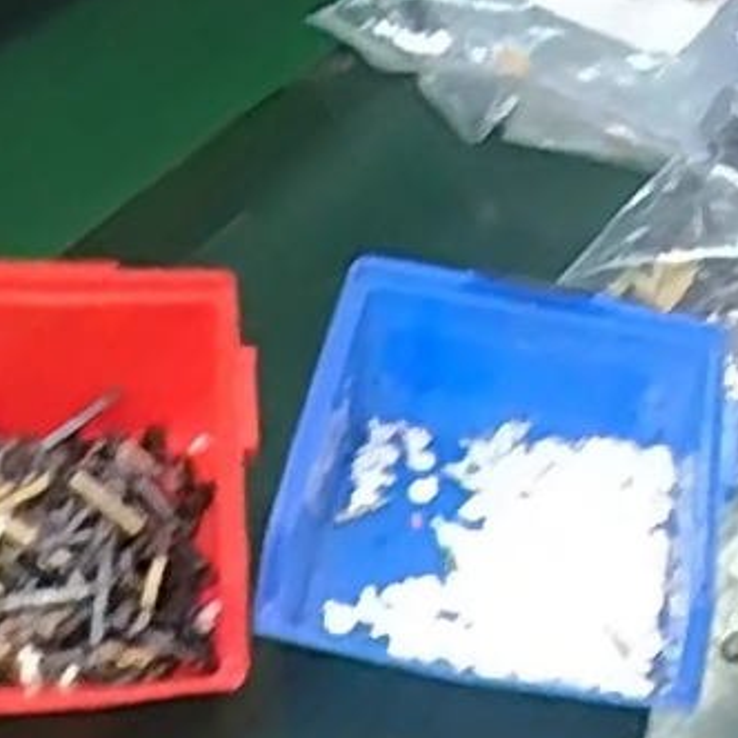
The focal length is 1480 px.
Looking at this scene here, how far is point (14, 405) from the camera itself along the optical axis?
46.7 cm

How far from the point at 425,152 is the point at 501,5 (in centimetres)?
8.9

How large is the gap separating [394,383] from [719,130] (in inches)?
8.17

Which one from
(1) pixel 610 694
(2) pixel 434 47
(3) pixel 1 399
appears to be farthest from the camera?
(2) pixel 434 47

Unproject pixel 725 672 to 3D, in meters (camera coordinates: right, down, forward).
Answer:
(0.109, 0.093, 0.441)

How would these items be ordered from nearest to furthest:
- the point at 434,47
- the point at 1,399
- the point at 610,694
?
the point at 610,694 → the point at 1,399 → the point at 434,47

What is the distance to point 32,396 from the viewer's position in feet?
1.529

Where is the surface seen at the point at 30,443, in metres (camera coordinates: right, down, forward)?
(-0.103, 0.023, 0.458)

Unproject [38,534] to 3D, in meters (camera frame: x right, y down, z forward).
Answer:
(-0.097, 0.049, 0.441)

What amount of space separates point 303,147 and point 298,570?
275 millimetres

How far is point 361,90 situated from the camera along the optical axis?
2.200 ft

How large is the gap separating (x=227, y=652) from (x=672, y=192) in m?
0.282

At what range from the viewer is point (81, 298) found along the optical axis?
0.448 meters

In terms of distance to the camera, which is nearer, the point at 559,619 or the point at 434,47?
the point at 559,619

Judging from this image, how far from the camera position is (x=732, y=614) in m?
0.453

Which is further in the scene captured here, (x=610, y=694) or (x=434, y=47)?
(x=434, y=47)

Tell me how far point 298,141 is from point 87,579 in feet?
0.970

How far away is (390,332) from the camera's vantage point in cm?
47.6

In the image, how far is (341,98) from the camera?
0.669m

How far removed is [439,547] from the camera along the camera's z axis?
1.518 ft

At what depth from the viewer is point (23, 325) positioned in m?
0.449

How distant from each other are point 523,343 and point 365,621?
10.5 centimetres
